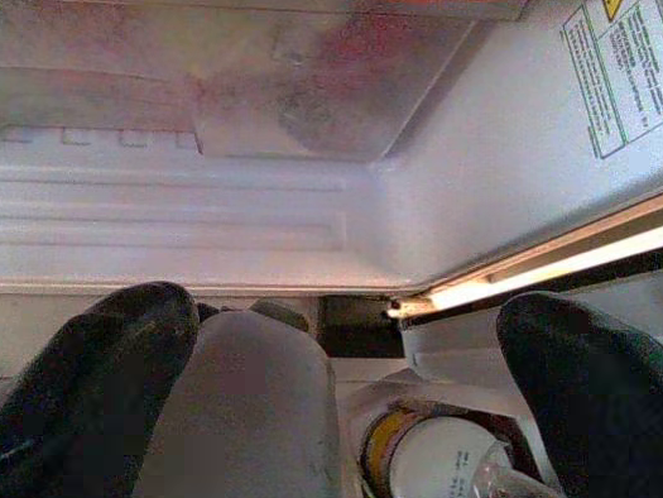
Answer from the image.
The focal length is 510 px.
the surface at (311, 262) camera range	428 millimeters
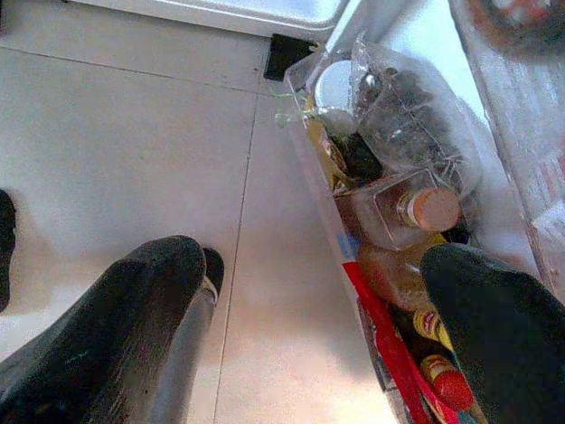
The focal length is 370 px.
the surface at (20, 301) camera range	572 millimeters
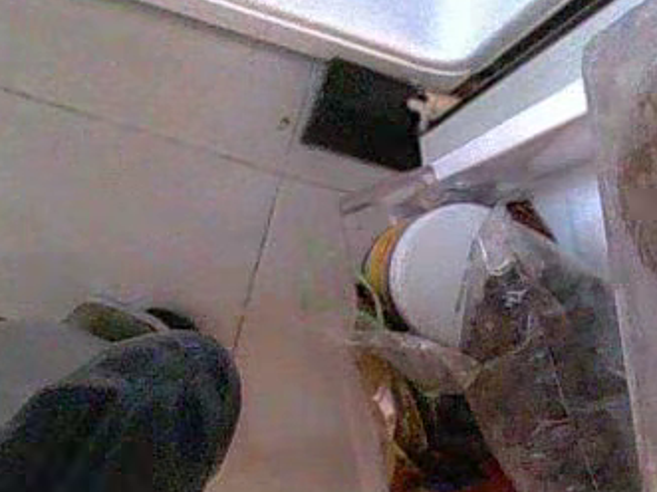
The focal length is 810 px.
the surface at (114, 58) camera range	588 millimeters
